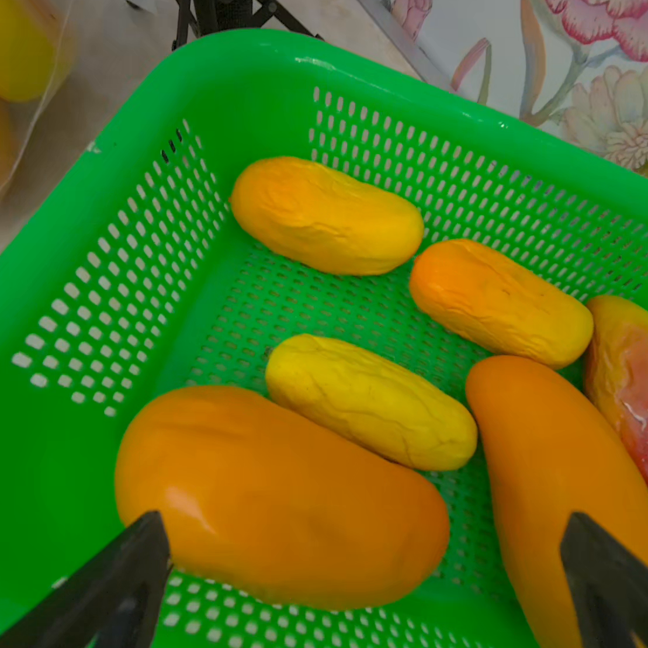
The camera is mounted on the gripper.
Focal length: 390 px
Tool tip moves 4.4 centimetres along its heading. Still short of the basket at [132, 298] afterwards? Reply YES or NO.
YES

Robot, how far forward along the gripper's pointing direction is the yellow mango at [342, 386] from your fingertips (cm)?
9.4

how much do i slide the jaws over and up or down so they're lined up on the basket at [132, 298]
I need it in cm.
left: 11.5, up: 1.2

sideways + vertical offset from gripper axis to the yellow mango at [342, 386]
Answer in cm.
left: 1.5, down: 2.5

